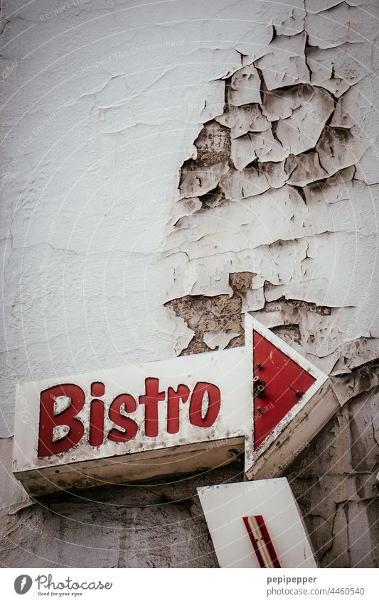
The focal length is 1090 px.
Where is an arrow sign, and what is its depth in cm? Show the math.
Position in the image: (170, 417)
Opposite edges: (13, 445), (329, 388)
Span in pixels = sqrt((329 - 13)^2 + (445 - 388)^2) = 321 px
Physical span: about 119.2 cm
Depth = focal length * physical span / span in pixels = 1090 * 119.2 / 321 = 404.8 cm
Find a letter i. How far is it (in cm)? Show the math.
Position in the image: (97, 415)
Opposite edges: (96, 445), (97, 381)
Span in pixels = sqrt((97 - 96)^2 + (445 - 381)^2) = 64 px
Physical span: about 24.1 cm
Depth = focal length * physical span / span in pixels = 1090 * 24.1 / 64 = 410.5 cm
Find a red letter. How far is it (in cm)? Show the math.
Position in the image: (60, 419)
Opposite edges: (51, 455), (68, 383)
Span in pixels = sqrt((68 - 51)^2 + (455 - 383)^2) = 74 px
Physical span: about 27.9 cm
Depth = focal length * physical span / span in pixels = 1090 * 27.9 / 74 = 411.0 cm
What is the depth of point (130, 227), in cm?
460.8
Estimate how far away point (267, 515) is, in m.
3.843
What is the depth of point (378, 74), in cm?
444.3
